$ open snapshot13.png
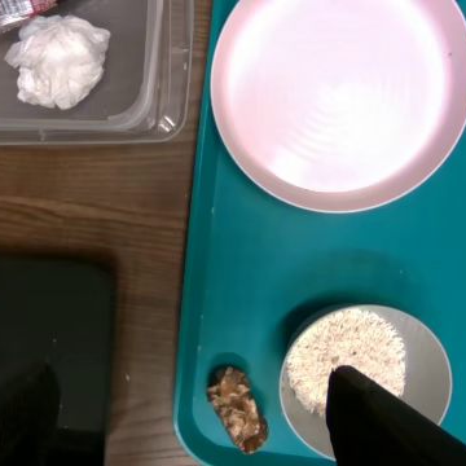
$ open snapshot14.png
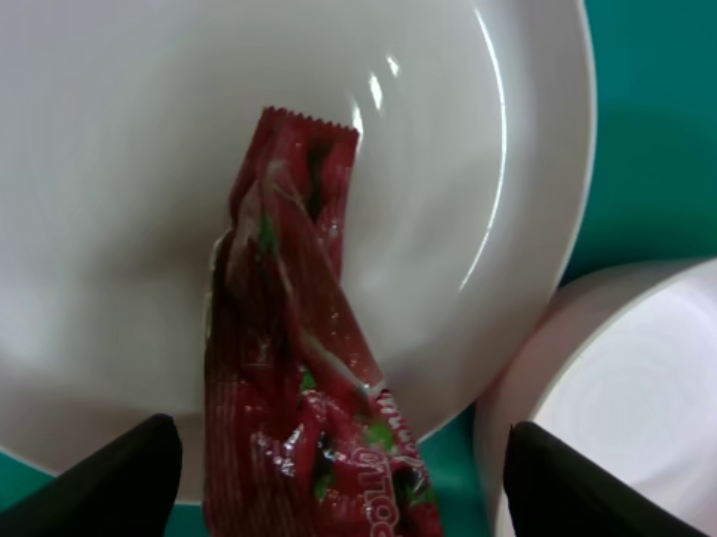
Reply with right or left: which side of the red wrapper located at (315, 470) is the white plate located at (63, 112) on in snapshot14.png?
Left.

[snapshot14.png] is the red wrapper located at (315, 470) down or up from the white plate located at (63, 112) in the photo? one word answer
Down.

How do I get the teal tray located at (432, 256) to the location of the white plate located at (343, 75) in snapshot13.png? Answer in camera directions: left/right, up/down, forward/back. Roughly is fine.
Left by 75 millimetres; up by 138 millimetres; back by 13 millimetres.

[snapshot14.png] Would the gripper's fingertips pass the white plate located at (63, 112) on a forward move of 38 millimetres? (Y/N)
N.

